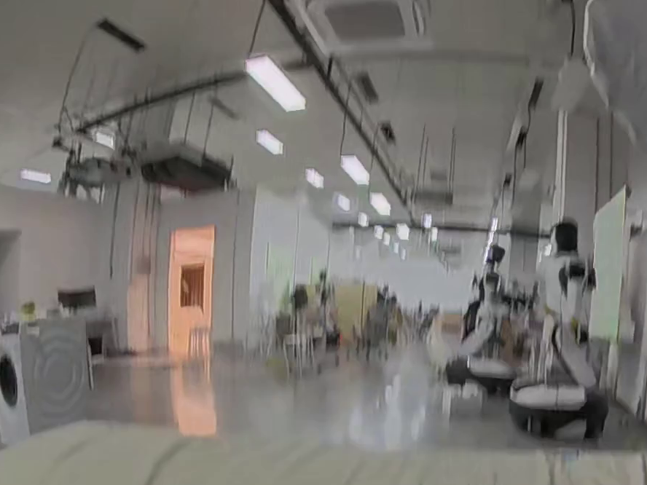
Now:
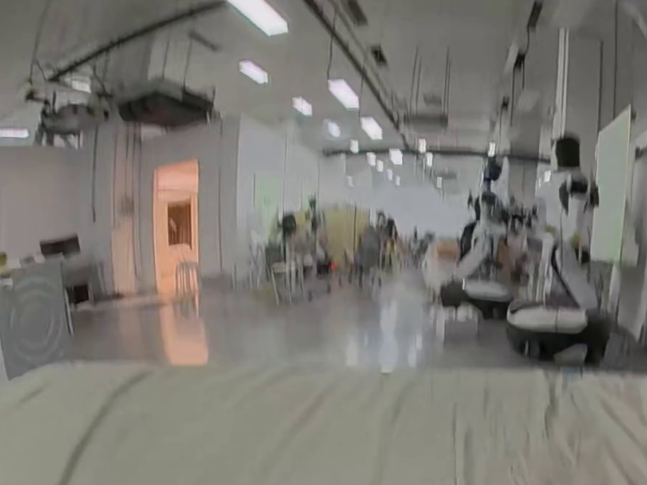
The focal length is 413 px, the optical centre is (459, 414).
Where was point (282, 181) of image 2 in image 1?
[294, 251]
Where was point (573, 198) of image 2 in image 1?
[572, 282]
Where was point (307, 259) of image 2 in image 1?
[317, 331]
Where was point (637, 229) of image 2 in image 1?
[633, 305]
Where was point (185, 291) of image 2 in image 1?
[196, 355]
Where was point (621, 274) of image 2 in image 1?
[618, 349]
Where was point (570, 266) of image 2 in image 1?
[569, 345]
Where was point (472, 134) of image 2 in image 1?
[476, 210]
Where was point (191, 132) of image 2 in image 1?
[209, 199]
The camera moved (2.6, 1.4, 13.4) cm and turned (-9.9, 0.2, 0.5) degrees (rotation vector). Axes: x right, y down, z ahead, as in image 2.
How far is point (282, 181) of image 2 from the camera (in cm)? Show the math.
In image 1: (294, 251)
Lens distortion: too large to triangulate
Depth ≈ 594.7 cm
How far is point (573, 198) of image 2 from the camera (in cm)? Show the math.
In image 1: (572, 282)
Lens distortion: too large to triangulate
Depth ≈ 233.2 cm
